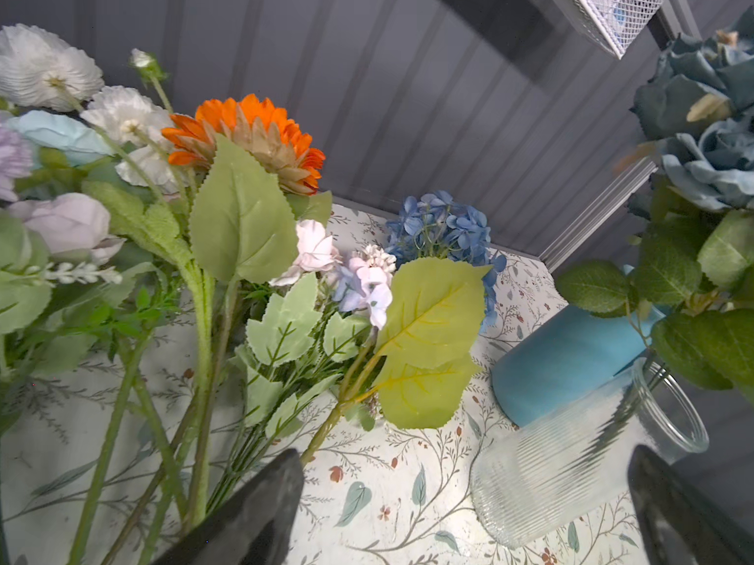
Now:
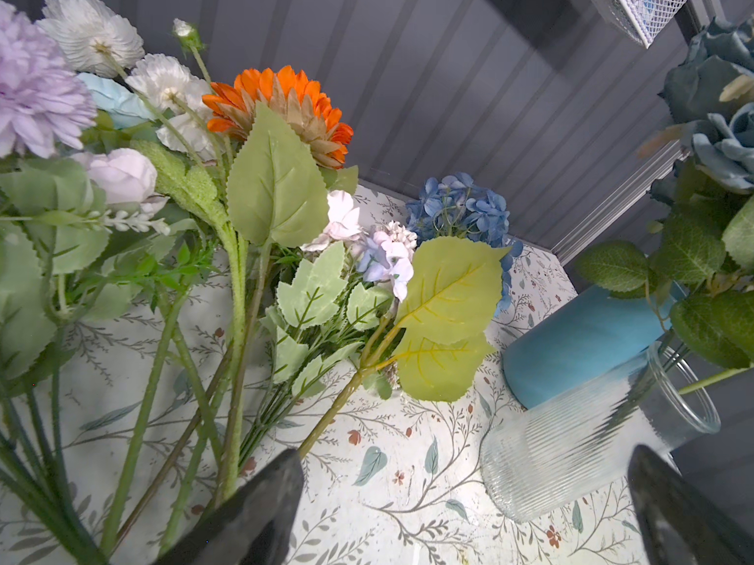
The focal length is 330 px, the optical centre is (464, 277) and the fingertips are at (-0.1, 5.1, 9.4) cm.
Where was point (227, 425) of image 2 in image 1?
[191, 479]
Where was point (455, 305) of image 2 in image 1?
[437, 327]
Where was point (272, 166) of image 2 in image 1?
[237, 199]
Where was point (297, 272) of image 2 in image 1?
[268, 308]
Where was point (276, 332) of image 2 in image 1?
[247, 372]
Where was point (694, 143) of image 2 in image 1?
[664, 163]
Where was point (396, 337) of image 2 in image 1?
[376, 366]
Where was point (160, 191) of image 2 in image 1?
[116, 233]
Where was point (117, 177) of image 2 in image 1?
[63, 225]
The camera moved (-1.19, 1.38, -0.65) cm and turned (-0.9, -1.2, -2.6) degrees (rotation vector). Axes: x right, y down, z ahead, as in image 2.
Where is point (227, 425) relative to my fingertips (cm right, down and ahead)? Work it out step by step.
Same point in image 1: (191, 479)
Lens distortion: small
With the camera's turn undone = (191, 479) rotated by (0.9, 1.2, 2.6) degrees = (196, 457)
Parallax in y = 457 − 425 = 32 px
Pixels from centre = 457 − 277 = 180 px
Depth = (focal length × move down − pixels from centre × move ahead) / parallax = (330 × 1.38 − 180 × (-0.65)) / 32 = (455.4 − (-117)) / 32 = 572.4 / 32 = 17.9 cm
Right of the camera ≈ -12.9 cm
Down from the camera ≈ 7.5 cm
From the fingertips = (right, down, depth) − fingertips = (-12.9, 7.5, 17.9) − (-0.1, 5.1, 9.4) = (-12.8, 2.4, 8.5) cm
Between the fingers? no
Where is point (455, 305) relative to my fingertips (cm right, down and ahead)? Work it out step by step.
Same point in image 1: (437, 327)
Lens distortion: small, but non-square pixels can throw off triangulation
Estimated depth ≈ 32.6 cm
Right of the camera ≈ -0.9 cm
Down from the camera ≈ 2.6 cm
From the fingertips = (right, down, depth) − fingertips = (-0.9, 2.6, 32.6) − (-0.1, 5.1, 9.4) = (-0.8, -2.5, 23.2) cm
Between the fingers? no
